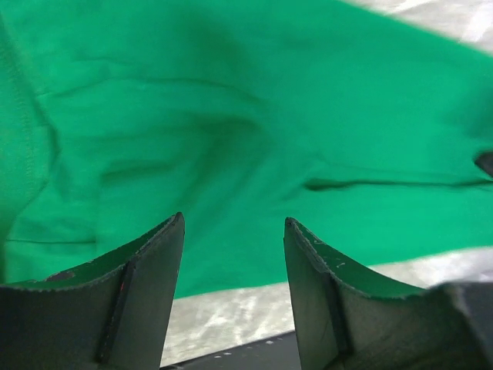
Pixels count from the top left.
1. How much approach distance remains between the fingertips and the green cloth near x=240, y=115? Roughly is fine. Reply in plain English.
The along-axis distance from the fingertips to the green cloth near x=240, y=115 works out to 9 centimeters.
